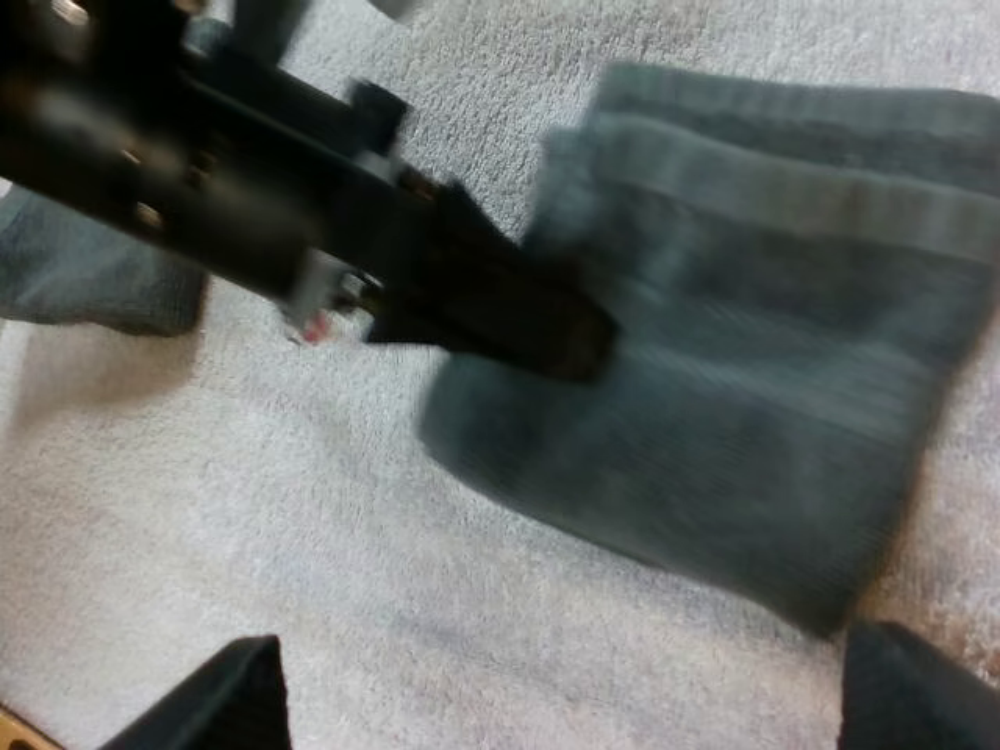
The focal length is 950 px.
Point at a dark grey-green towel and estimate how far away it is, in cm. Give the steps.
Pixel: (800, 300)
Edge pixels: (624, 552), (825, 89)
Size in the image = √((825 − 624)² + (552 − 89)²) = 505 px
Physical size ≈ 16.2 cm
Depth = focal length × physical size ÷ size in the image = 950 × 16.2 ÷ 505 = 30.5 cm
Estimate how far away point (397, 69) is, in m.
0.417
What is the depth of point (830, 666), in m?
0.275
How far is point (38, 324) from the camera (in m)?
0.537
